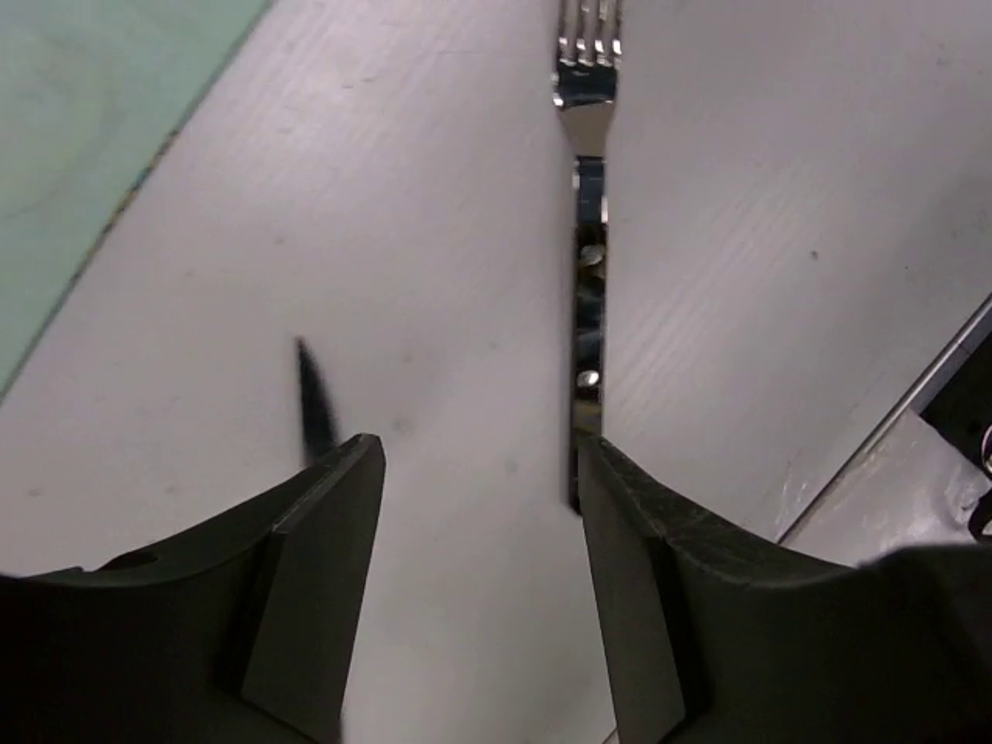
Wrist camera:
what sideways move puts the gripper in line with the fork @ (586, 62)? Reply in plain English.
1.5 inches right to line up with the fork @ (586, 62).

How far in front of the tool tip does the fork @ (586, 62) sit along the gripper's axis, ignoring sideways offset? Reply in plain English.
Approximately 5.7 inches.

